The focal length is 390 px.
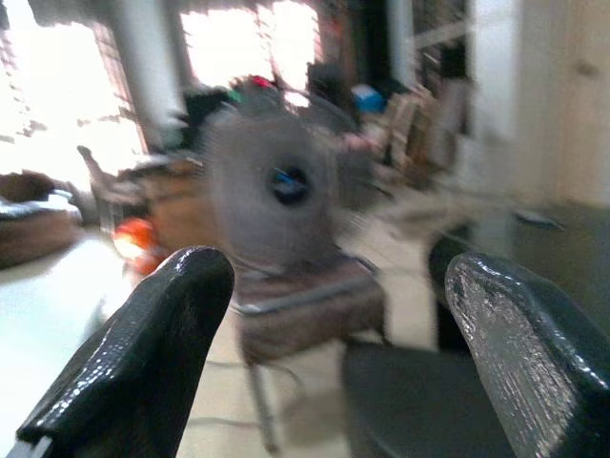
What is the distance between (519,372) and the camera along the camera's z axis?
0.072 m

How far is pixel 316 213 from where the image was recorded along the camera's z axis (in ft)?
3.183

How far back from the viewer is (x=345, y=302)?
3.169ft

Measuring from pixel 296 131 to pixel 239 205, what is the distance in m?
0.229

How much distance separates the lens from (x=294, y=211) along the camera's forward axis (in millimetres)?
944

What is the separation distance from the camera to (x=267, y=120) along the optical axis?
0.941 metres

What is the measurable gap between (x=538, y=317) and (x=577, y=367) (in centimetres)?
1.1

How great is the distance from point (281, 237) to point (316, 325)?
23.3 centimetres

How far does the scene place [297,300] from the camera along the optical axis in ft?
3.187

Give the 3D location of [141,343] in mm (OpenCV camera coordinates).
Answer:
(-27, 18, 62)

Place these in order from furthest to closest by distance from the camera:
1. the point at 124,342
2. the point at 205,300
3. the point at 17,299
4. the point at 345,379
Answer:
the point at 345,379, the point at 17,299, the point at 205,300, the point at 124,342

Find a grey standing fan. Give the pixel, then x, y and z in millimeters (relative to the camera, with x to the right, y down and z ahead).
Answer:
(280, 186), at (-68, -107, 933)

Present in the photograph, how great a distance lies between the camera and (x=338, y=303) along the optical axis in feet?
3.161

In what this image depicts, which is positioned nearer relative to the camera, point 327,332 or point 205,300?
point 205,300

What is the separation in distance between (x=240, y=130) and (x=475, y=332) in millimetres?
902

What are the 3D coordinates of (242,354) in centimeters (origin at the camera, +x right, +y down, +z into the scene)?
(-16.2, 29.9, 95.1)

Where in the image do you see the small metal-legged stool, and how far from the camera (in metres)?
(305, 305), 0.959 metres

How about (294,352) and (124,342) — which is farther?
(294,352)

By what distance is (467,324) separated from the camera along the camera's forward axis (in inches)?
3.75
